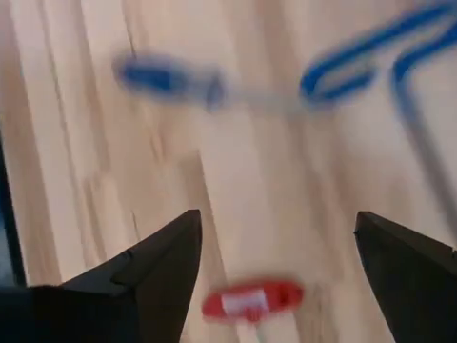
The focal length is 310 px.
1. Left or right: where is the red handle relative to the jaws? Answer in a sentence.
For the red handle, it's left.
2. Based on the wrist camera, what up or down move of the end effector aligns it with the red handle (mm)? Answer in a sentence.
It's 100 millimetres down.
3. depth of the red handle
Use mm. Answer in a sentence.
I'd estimate 212 millimetres.
